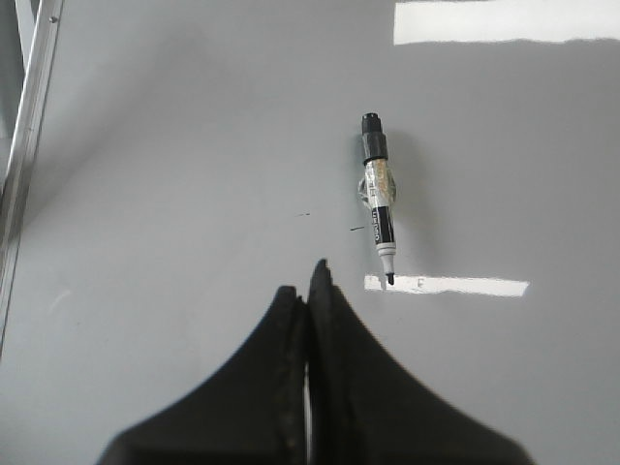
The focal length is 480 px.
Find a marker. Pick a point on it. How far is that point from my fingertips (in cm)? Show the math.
Where the fingertips would meet: pixel (309, 348), depth ≈ 11.6 cm
Marker: pixel (378, 188), depth ≈ 36.6 cm
Forward = object depth − fingertip depth = 36.6 − 11.6 = 25.0 cm
Right of the fingertips ≈ 5.2 cm
Down from the fingertips ≈ -5.2 cm
Distance = √(forward² + right² + down²) = √(25.0² + 5.2² + (-5.2)²) = 26.1 cm
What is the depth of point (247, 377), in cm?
7.2
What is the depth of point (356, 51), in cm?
42.0
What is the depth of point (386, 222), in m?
0.358
